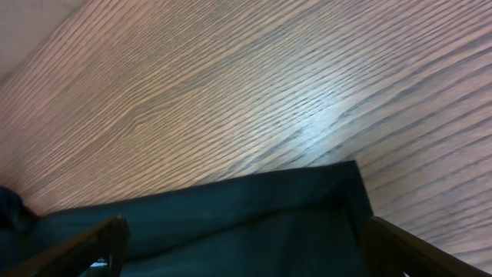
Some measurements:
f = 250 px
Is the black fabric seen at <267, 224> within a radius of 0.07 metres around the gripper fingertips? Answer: No.
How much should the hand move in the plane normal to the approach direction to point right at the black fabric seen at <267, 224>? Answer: Right by 0.020 metres, then down by 0.086 metres.
